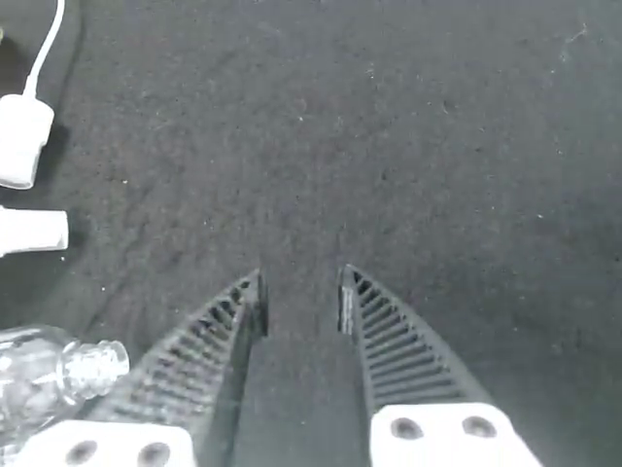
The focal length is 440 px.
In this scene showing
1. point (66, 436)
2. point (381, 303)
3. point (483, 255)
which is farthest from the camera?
point (483, 255)

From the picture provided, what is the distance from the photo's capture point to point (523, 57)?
23.6 centimetres

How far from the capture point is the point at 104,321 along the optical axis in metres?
0.193

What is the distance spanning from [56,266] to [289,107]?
5.35 inches

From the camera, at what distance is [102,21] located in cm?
25.7

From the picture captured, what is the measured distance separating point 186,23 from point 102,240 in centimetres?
13.6

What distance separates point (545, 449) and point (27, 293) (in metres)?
0.228

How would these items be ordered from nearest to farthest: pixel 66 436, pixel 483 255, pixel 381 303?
pixel 66 436, pixel 381 303, pixel 483 255

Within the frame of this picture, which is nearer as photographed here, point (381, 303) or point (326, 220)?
point (381, 303)

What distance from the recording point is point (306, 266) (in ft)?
0.651

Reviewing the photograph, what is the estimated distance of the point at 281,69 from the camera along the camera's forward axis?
0.786ft

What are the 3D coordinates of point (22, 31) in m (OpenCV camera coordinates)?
(-0.175, -0.119, 0.257)

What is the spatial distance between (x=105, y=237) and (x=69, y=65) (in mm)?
111

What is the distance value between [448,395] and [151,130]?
0.654ft

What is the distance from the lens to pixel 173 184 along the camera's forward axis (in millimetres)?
217

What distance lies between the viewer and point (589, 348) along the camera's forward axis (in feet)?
0.594

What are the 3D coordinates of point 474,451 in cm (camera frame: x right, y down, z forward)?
(2.6, 3.7, 7.4)

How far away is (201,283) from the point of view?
0.648ft

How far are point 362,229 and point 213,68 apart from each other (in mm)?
124

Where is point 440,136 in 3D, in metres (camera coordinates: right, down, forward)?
(0.061, -0.049, 0.220)

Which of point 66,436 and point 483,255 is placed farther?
point 483,255

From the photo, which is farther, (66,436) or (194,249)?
(194,249)

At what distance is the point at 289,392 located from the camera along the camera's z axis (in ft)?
0.587
